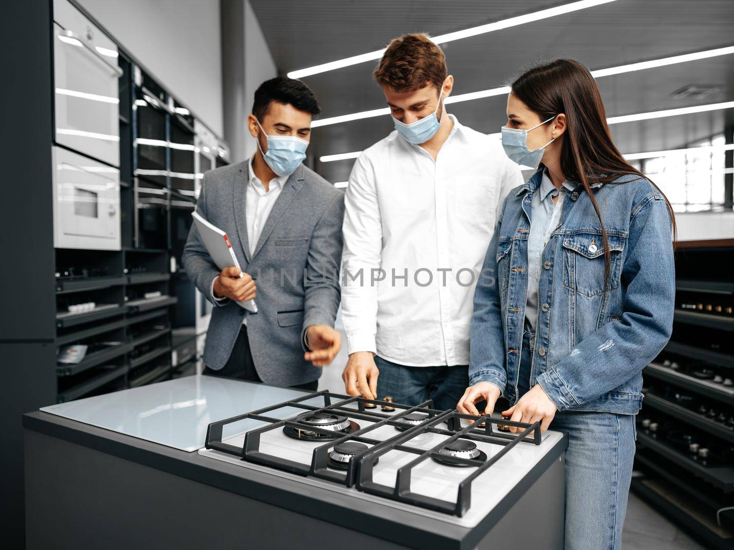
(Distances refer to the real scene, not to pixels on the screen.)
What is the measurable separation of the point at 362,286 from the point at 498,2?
15.5 ft

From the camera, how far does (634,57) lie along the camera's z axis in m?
6.13

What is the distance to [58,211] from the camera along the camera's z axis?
195cm

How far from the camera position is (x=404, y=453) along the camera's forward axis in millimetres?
903

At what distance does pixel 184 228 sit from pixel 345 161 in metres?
7.35

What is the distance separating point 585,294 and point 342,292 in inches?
26.7

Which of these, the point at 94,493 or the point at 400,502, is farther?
the point at 94,493

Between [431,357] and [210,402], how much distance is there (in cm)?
59

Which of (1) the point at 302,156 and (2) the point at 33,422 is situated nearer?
(2) the point at 33,422

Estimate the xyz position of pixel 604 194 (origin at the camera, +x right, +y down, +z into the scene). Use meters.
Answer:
(0.50, -0.17, 1.13)

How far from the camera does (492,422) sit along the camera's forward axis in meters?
1.09

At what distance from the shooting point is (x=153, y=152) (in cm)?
295

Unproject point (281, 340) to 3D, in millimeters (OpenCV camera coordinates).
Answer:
(-274, 213, 1737)

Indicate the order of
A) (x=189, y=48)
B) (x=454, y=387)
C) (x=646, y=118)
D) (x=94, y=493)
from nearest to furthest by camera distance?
1. (x=94, y=493)
2. (x=454, y=387)
3. (x=189, y=48)
4. (x=646, y=118)

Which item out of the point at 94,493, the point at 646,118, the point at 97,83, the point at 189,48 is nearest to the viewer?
the point at 94,493

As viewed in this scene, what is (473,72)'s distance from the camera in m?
6.98

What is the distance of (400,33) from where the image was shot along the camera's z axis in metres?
6.03

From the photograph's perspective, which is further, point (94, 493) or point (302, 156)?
point (302, 156)

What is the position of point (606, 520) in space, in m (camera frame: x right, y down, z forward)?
(0.47, 0.48, 1.05)

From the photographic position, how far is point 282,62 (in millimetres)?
7095

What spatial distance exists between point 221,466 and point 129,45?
2828 millimetres

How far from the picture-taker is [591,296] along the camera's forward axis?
111 centimetres

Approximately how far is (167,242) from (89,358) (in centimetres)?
114
